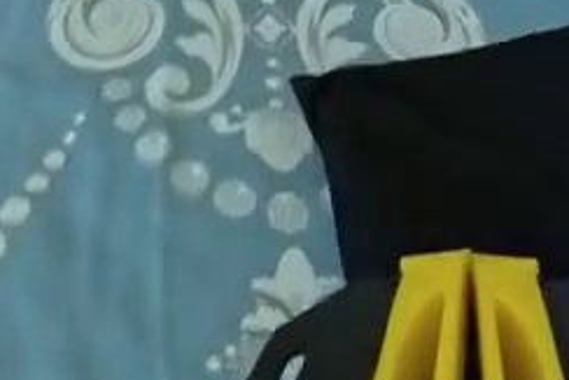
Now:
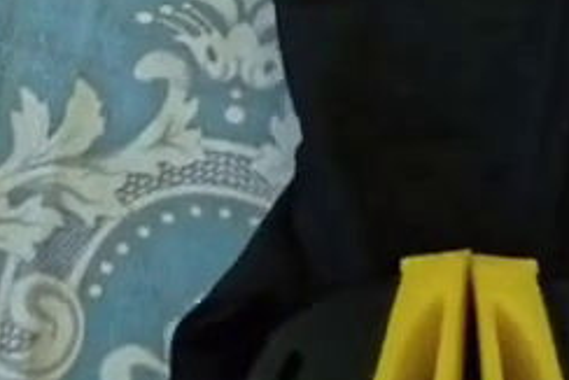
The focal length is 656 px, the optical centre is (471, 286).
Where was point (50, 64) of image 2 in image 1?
out of view
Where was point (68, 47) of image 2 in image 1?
out of view
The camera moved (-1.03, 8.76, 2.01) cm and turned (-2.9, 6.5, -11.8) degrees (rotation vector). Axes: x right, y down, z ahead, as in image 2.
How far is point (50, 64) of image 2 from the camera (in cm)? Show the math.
In image 1: out of view, so can't triangulate
Depth: about 17.7 cm
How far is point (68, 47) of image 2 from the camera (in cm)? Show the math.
In image 1: out of view, so can't triangulate
Depth: about 18.2 cm
